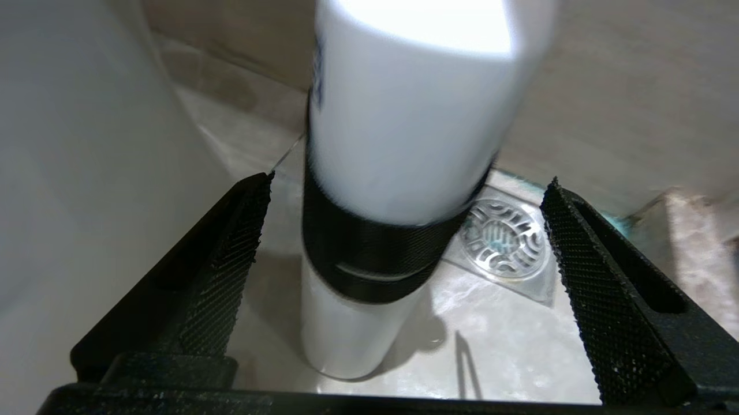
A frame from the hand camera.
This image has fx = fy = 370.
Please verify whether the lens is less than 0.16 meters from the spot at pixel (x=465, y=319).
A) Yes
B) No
B
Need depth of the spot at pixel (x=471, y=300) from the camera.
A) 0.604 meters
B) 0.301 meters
B
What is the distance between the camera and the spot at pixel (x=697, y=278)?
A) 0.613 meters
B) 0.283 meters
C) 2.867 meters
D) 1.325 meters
B
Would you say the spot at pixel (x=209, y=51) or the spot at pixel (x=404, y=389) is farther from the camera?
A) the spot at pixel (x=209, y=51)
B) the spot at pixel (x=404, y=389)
A
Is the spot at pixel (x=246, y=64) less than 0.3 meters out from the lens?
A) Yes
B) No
B
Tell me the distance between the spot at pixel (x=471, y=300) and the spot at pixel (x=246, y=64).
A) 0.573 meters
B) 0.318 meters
B
